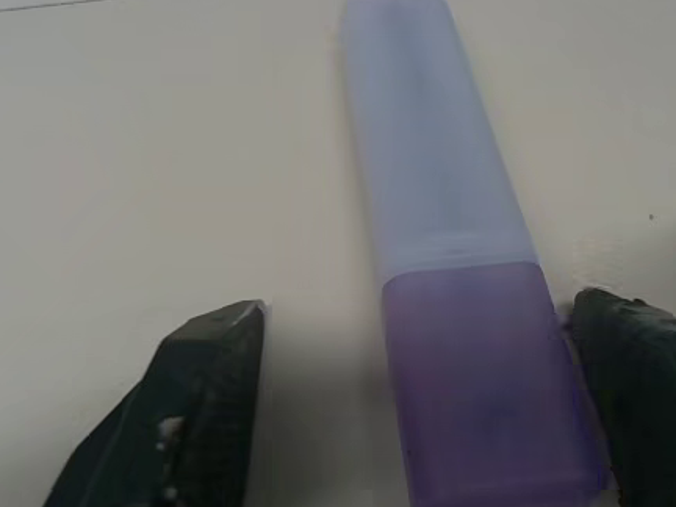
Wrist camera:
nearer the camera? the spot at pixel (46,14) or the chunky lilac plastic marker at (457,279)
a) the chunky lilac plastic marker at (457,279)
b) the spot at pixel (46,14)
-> a
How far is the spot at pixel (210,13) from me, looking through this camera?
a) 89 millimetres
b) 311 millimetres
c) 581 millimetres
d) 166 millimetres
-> d
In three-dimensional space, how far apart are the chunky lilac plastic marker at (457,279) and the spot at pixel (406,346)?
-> 14 millimetres
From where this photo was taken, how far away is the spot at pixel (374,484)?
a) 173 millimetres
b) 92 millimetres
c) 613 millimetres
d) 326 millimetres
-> b
